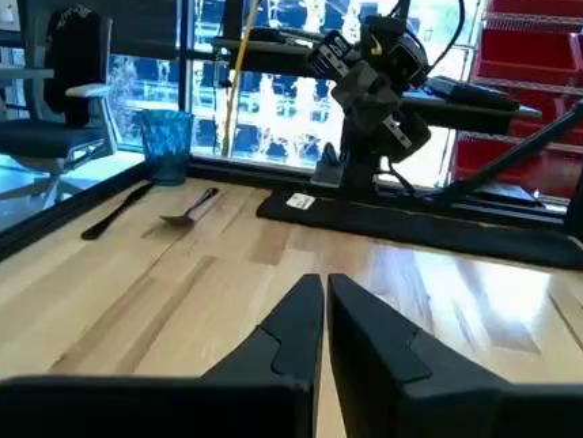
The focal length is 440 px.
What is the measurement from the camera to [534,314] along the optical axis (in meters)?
0.447

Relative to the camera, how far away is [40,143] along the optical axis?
7.010ft

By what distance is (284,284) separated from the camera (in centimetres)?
45.1

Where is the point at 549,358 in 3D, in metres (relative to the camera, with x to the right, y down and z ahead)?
(0.225, 0.122, 0.383)

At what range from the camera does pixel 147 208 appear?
59.5cm

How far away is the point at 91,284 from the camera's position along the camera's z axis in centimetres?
41.1

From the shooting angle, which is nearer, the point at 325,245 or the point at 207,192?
the point at 325,245

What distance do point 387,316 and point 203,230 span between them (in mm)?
487

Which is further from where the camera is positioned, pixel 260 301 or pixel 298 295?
pixel 260 301

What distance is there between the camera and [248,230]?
565mm

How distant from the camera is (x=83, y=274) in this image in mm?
426

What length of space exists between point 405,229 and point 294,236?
0.174 metres

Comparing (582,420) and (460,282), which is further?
(460,282)

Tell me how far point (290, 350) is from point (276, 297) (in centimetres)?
36.8

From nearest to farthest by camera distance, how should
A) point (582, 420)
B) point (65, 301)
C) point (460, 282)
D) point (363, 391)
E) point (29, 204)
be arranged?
point (582, 420), point (363, 391), point (65, 301), point (460, 282), point (29, 204)

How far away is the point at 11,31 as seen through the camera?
2.622 meters

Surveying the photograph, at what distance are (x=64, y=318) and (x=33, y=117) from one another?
2.358 metres

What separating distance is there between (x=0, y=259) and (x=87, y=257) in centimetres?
8.0

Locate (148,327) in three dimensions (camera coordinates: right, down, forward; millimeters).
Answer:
(-120, 91, 366)

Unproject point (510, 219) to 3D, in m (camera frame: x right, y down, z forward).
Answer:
(0.350, 0.001, 0.707)

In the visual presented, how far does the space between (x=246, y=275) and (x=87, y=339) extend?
0.548 feet

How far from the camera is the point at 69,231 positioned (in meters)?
0.504

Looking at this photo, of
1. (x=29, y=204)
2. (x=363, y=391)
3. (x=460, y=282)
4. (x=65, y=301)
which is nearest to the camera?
(x=363, y=391)
